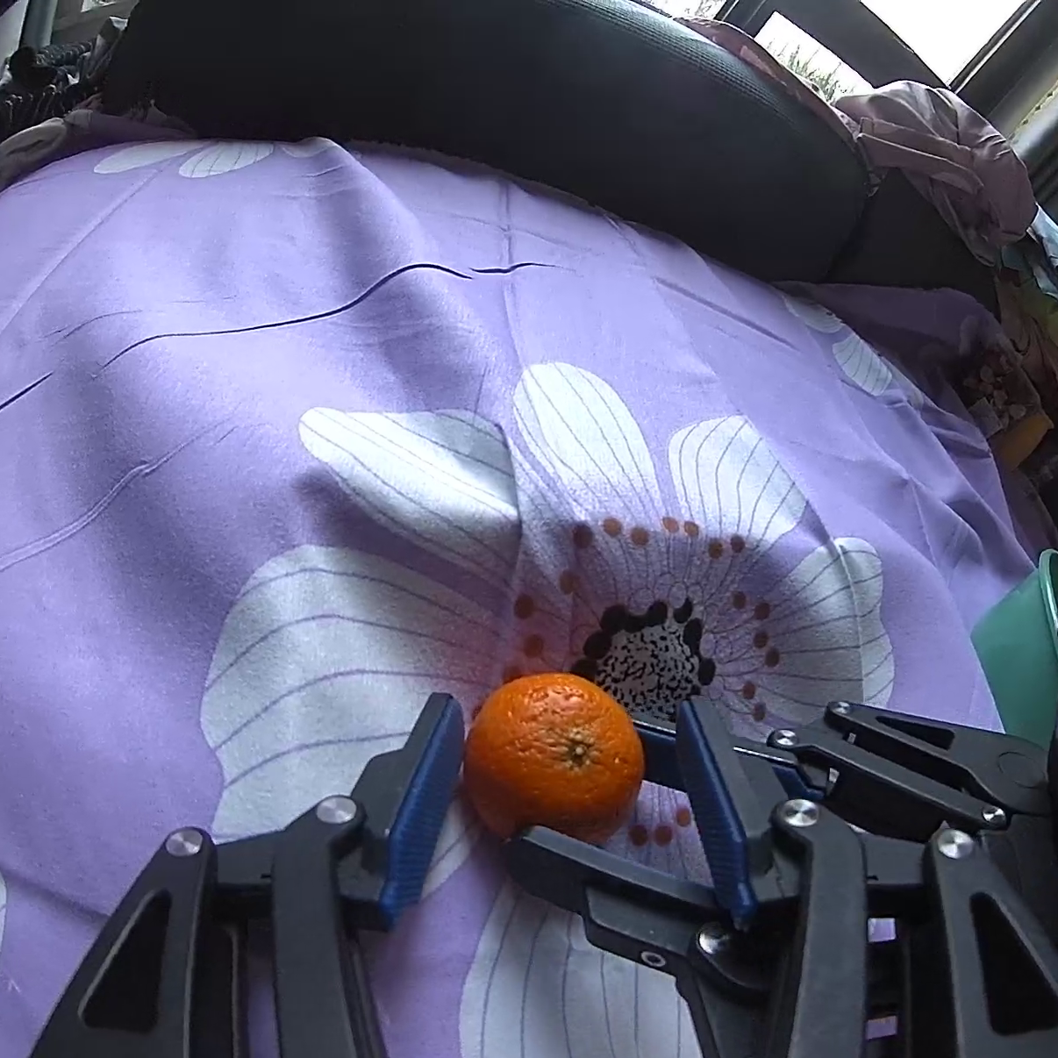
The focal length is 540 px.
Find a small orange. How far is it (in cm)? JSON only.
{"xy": [555, 754], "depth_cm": 10.6}
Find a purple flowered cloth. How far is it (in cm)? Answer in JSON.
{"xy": [253, 449], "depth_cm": 11.1}
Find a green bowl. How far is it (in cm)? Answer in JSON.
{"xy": [1018, 647], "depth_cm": 20.1}
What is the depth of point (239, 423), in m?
0.116
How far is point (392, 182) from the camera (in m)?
0.252
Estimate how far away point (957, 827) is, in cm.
9.5
